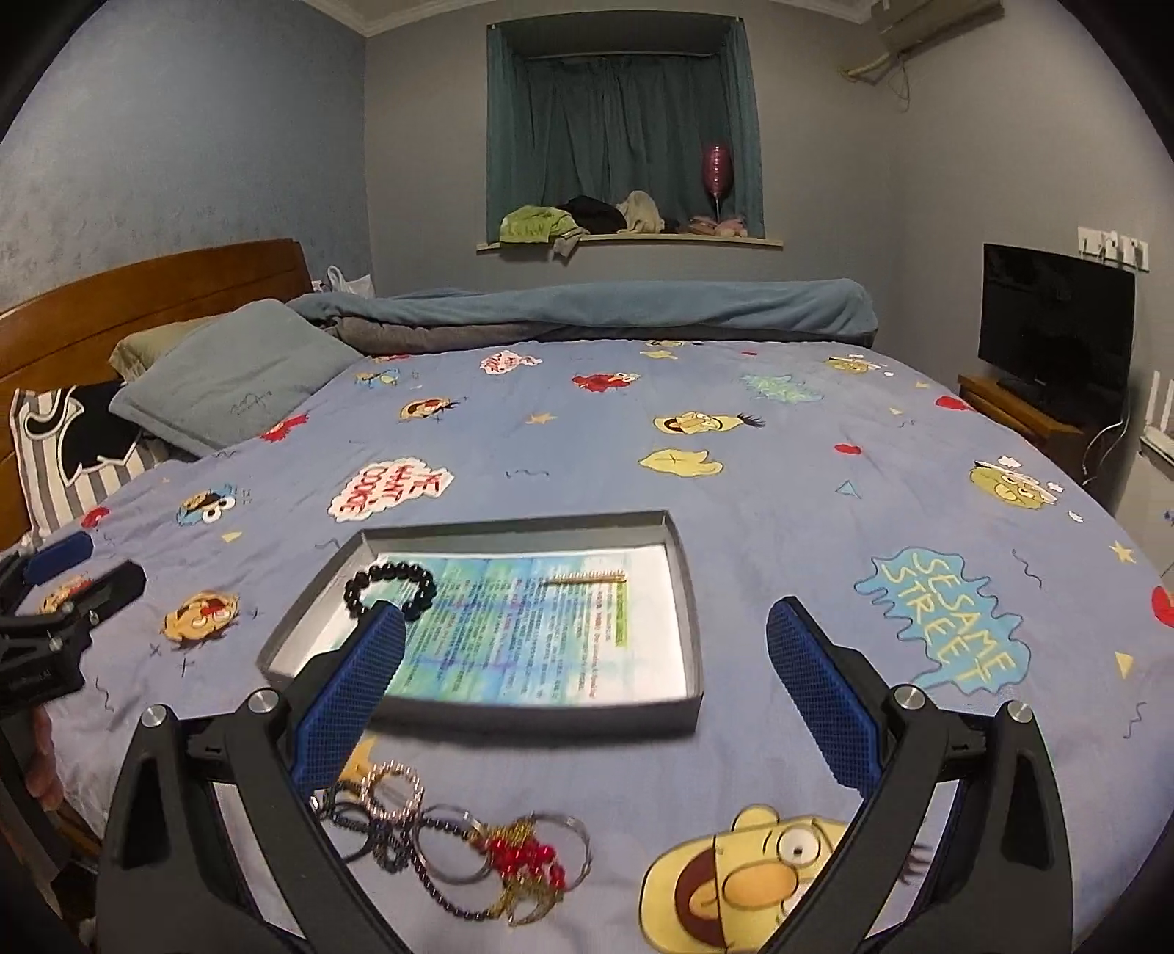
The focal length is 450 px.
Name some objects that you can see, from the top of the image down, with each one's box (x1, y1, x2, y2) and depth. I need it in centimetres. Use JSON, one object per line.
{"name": "green curtain", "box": [486, 21, 765, 241], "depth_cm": 220.6}
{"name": "pink balloon", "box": [703, 144, 733, 200], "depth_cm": 216.1}
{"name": "blue blanket", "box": [289, 279, 878, 338], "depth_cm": 105.0}
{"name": "blue pillow", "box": [110, 299, 362, 456], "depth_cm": 78.3}
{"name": "gray shallow box", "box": [258, 511, 703, 739], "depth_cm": 28.4}
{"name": "black bead bracelet", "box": [344, 562, 437, 622], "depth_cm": 32.8}
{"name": "black bead bracelet", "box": [316, 782, 500, 922], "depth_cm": 16.9}

